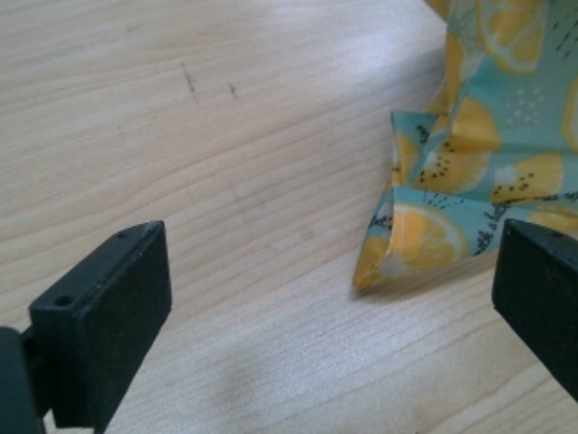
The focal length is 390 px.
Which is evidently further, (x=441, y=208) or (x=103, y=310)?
(x=441, y=208)

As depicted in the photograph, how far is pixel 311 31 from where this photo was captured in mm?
244

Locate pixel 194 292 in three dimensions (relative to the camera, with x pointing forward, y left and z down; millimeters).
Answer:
(153, 37, 29)

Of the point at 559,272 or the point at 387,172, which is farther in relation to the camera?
the point at 387,172

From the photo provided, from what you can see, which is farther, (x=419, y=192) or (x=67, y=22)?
(x=67, y=22)

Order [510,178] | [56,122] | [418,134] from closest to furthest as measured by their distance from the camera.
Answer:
[510,178], [418,134], [56,122]

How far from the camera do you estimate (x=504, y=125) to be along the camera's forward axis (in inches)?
5.56

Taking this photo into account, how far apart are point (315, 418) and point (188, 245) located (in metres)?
0.083

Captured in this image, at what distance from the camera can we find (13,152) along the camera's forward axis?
205 mm

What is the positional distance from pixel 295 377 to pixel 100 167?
0.138m

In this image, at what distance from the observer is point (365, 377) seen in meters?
0.132

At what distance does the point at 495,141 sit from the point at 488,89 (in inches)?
0.75

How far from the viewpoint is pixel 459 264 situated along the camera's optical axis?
15.2cm

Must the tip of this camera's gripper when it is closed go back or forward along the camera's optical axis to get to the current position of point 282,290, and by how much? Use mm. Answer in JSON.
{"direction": "forward", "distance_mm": 38}

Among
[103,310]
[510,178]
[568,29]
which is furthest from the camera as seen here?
[510,178]

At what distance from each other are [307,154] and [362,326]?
0.085 meters

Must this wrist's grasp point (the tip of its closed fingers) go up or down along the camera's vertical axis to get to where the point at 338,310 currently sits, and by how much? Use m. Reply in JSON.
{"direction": "down", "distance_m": 0.027}

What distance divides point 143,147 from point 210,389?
0.124 m

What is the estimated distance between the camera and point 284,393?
131 millimetres

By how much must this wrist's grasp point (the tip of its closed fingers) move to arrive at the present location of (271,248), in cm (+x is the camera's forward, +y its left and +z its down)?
(4.8, 1.7, 0.5)

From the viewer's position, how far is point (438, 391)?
12.8 centimetres

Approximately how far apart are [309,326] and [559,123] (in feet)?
0.379

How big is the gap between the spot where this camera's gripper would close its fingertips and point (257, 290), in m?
0.049

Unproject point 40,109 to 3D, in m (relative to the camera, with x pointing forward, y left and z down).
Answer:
(0.222, 0.142, -0.061)

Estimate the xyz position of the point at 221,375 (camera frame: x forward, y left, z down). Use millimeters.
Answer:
(135, 24, 55)

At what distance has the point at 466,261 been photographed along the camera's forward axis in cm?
15.2

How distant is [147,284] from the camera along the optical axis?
84 millimetres
